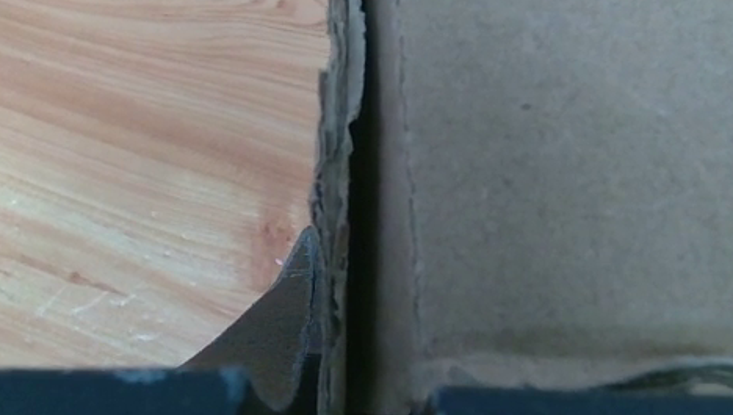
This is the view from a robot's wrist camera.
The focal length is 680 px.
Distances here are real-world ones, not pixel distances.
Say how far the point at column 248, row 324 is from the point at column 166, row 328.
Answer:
about 14.5 centimetres
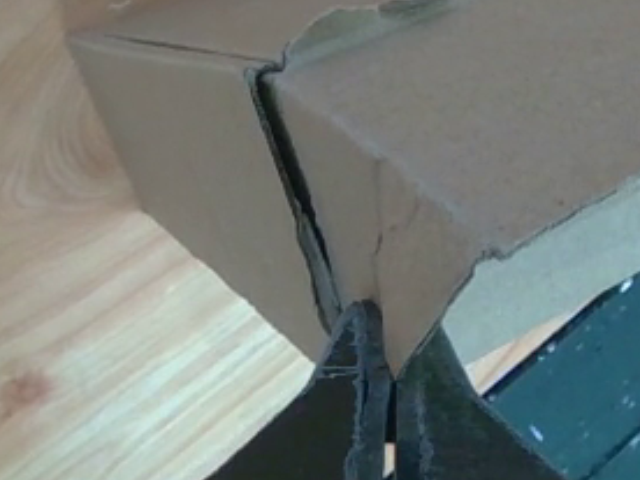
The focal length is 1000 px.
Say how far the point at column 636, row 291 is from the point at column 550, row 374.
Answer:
about 5.1 centimetres
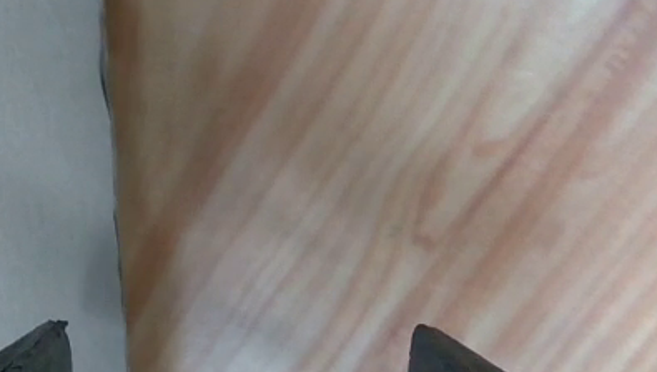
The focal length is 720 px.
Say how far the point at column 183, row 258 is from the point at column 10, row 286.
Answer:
about 5.0 centimetres
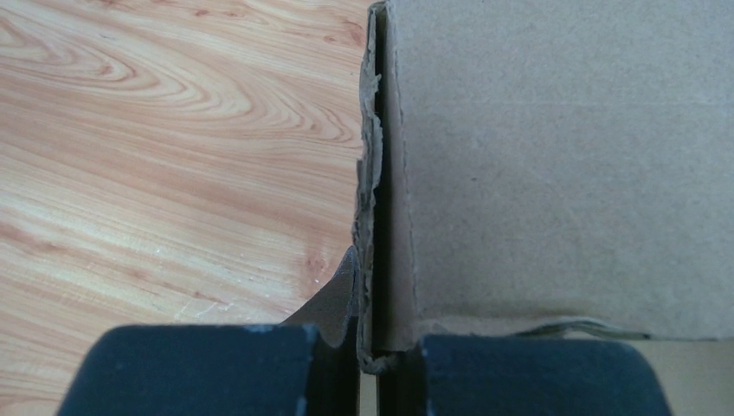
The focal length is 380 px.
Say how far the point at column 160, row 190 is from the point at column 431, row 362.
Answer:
about 24.6 centimetres
